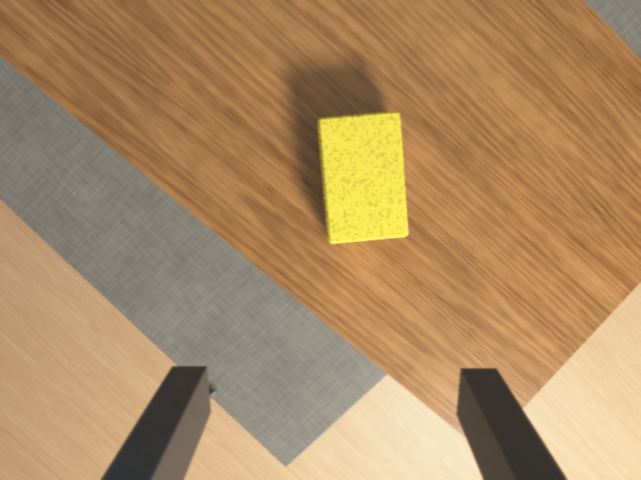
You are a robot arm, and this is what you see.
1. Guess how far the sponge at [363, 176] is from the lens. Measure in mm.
402mm.
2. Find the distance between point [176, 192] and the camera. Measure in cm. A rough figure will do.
43cm.
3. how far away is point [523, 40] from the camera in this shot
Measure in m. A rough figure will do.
0.43m.
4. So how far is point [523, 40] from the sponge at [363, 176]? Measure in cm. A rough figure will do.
21cm.
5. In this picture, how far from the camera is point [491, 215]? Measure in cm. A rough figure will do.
45cm.
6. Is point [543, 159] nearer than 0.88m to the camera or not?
Yes.
